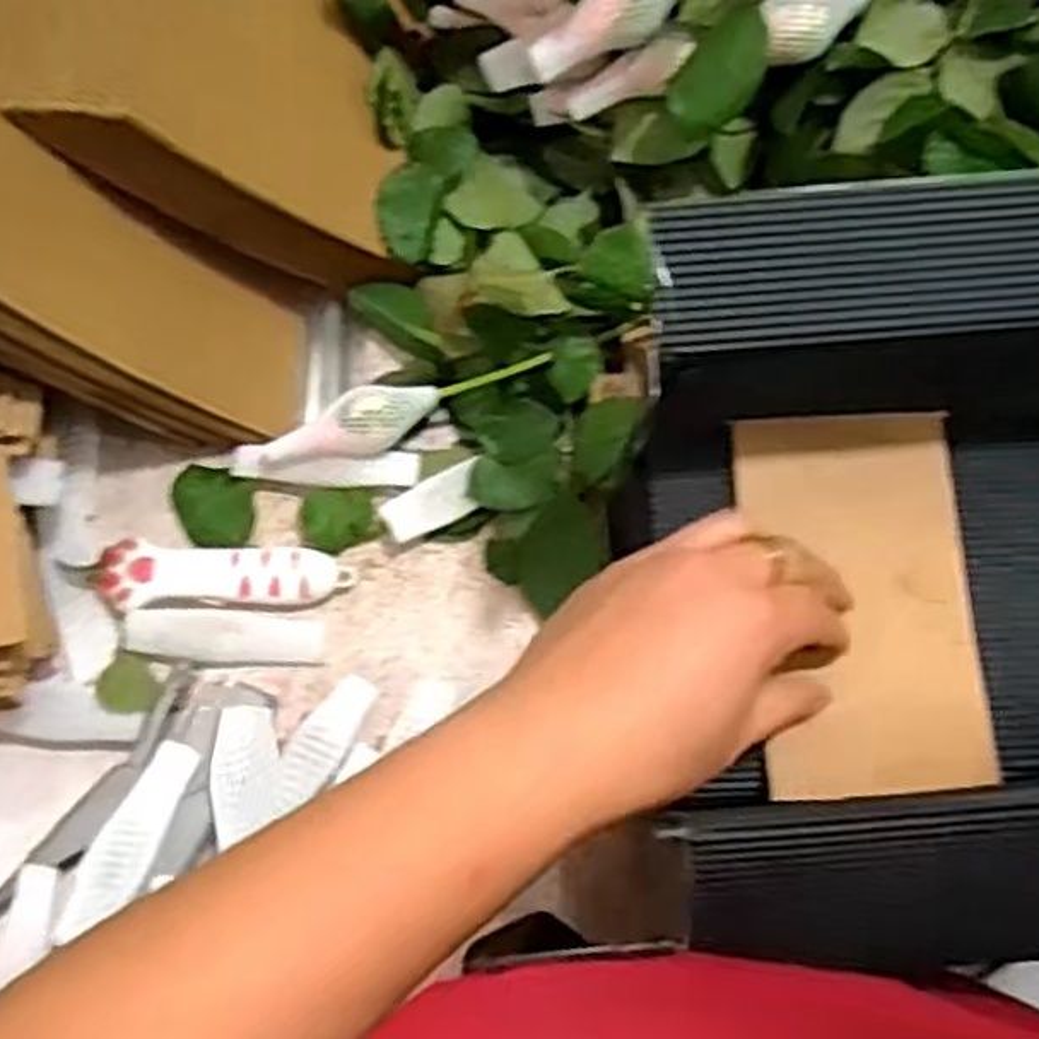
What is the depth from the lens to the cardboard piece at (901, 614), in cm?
39.2
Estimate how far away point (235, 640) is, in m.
0.491
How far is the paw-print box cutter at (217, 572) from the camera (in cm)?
51.7
